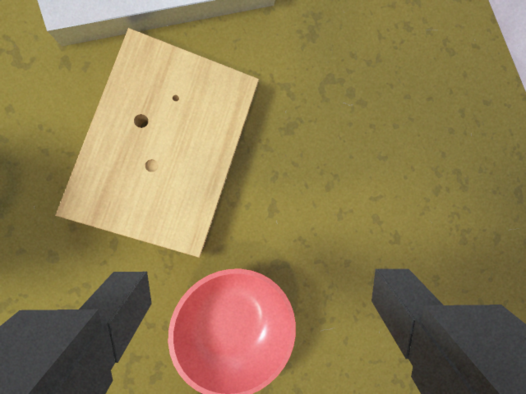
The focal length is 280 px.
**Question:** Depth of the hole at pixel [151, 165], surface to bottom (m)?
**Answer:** 0.003

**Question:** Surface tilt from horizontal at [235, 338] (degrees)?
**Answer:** 0

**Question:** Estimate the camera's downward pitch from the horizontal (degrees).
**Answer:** 80

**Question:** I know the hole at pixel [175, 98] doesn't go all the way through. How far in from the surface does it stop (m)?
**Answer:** 0.005

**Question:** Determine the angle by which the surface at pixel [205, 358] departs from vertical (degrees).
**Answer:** 42

